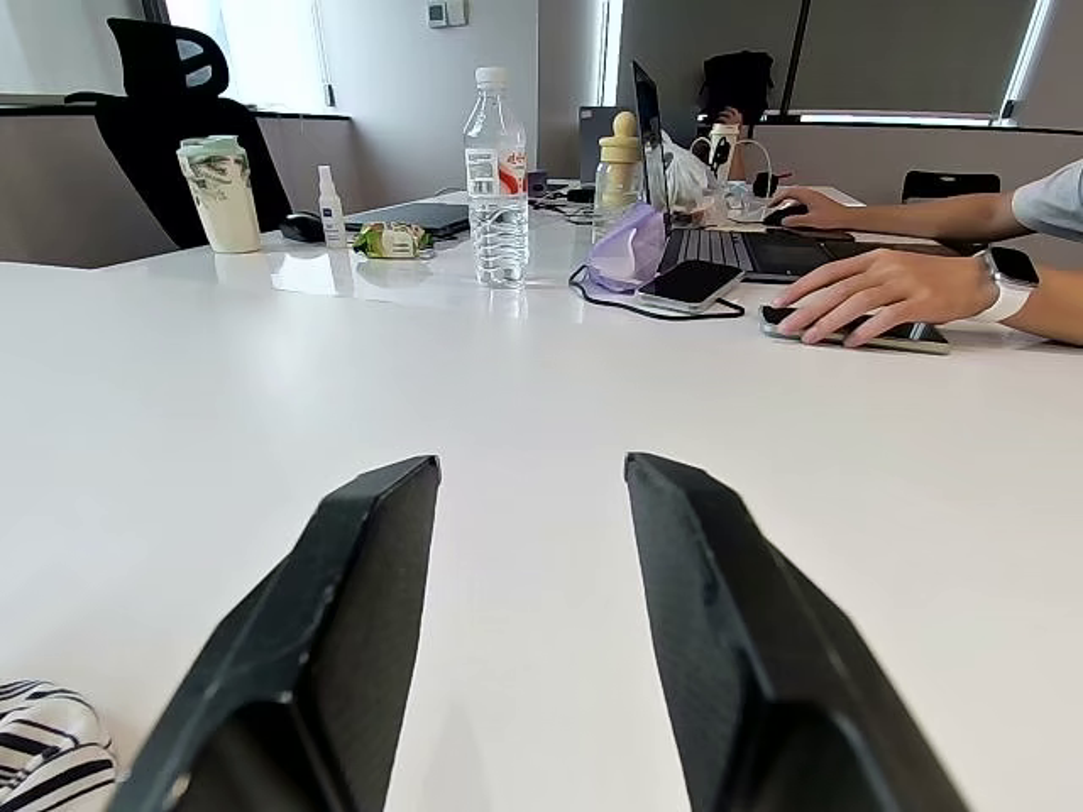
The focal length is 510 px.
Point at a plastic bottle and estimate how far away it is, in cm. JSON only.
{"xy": [494, 136], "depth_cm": 59.2}
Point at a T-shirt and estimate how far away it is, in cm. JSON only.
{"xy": [1046, 203], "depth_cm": 76.1}
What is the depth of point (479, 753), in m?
0.176
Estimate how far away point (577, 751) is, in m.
0.177
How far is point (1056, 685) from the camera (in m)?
0.203
